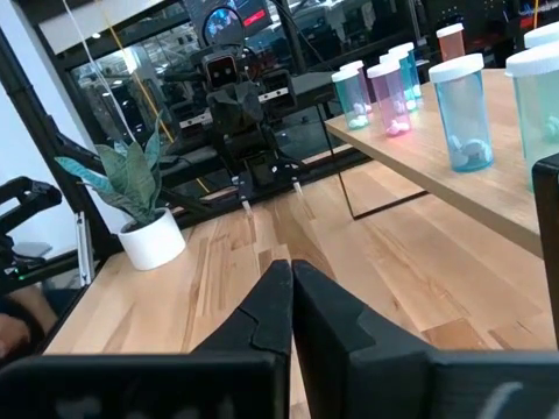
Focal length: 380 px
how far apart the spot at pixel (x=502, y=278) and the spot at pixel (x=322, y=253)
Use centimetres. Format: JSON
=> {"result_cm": 20.8}
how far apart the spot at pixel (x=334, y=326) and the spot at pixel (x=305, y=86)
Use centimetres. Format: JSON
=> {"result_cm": 118.5}
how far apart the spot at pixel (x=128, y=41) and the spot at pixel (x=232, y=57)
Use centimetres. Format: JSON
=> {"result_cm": 348.3}
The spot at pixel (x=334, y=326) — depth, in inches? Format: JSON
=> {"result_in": 2.7}
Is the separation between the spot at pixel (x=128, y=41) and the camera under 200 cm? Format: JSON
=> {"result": false}
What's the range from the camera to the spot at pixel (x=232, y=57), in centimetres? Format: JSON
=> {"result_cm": 56.7}
